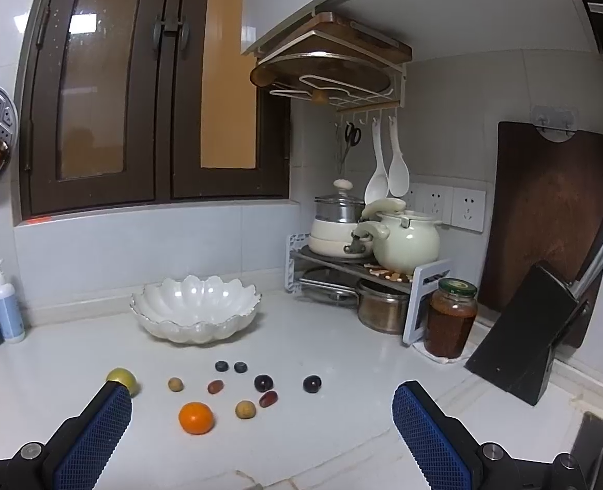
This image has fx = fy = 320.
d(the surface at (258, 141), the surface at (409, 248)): 53 cm.
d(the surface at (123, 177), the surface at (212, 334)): 47 cm.
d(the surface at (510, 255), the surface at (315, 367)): 45 cm.
